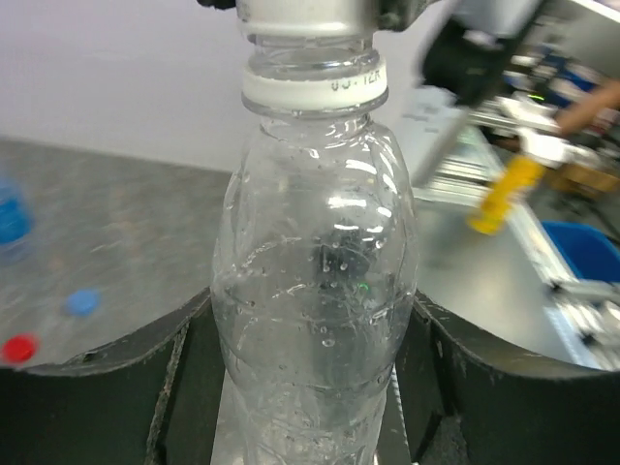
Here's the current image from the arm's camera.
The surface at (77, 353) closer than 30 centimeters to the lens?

No

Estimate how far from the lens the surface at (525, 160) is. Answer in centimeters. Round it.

It's 71 centimeters away.

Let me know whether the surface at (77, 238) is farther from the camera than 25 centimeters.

Yes

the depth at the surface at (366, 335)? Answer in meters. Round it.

Roughly 0.10 meters.

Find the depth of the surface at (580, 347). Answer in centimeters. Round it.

The depth is 68 centimeters.

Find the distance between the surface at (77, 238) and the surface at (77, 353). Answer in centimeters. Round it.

The distance is about 19 centimeters.

